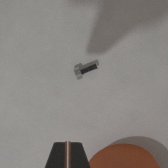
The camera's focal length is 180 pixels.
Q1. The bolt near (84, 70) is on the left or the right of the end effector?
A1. right

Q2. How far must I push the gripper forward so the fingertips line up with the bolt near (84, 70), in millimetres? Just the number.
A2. 110

